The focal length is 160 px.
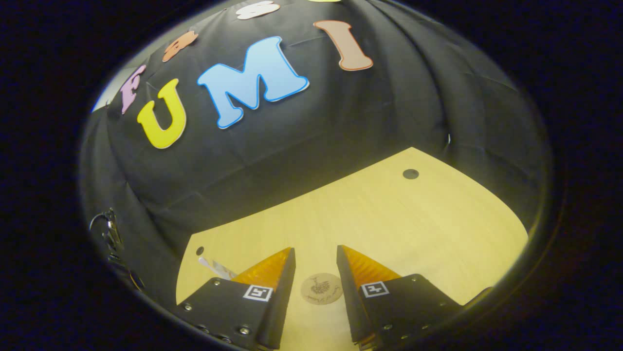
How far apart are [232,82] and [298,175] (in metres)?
0.47

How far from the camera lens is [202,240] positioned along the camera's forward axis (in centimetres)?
69.4

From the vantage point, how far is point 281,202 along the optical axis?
694mm

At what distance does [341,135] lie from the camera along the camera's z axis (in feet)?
1.76

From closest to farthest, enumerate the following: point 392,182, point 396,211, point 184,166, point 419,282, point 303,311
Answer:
point 419,282, point 303,311, point 396,211, point 392,182, point 184,166

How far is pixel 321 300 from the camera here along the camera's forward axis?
10.26 inches

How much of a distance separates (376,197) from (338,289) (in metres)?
0.32

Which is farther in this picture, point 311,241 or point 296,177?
point 296,177

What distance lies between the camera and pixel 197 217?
75.3 cm

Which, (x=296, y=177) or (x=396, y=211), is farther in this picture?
(x=296, y=177)

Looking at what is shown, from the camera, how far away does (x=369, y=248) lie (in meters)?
0.32

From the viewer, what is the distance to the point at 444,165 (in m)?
0.40

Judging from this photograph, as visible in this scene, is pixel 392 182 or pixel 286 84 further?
pixel 392 182

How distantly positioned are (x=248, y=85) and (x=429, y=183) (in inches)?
25.96

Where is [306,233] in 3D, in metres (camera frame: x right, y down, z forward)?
(-0.003, 0.142, 0.456)

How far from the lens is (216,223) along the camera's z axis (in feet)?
2.55

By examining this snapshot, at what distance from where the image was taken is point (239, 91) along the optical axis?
1.286 ft

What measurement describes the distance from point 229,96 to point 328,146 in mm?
409

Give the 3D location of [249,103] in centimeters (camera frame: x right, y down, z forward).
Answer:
(-18.8, -32.5, 42.9)

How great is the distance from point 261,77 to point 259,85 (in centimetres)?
3.2

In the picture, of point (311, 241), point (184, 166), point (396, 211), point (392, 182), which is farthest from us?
point (184, 166)

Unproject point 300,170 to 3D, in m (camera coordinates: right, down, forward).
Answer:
(-0.027, -0.086, 0.605)

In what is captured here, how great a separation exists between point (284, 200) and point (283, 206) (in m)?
0.06
